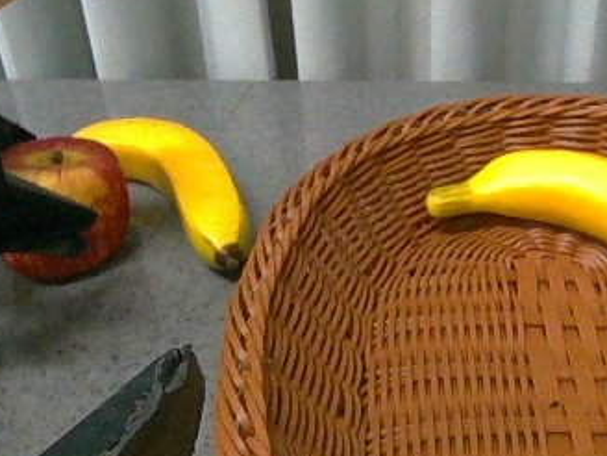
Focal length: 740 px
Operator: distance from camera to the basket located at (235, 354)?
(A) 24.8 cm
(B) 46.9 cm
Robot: A
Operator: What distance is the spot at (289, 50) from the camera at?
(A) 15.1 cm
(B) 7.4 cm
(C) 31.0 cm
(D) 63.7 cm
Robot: D
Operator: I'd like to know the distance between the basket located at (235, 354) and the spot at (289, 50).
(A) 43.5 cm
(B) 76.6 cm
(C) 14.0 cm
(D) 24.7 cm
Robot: A
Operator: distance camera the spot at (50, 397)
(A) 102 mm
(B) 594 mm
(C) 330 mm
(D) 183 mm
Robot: C
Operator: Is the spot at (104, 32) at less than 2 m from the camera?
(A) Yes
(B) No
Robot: A
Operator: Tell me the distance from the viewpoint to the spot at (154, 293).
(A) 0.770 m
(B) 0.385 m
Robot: B
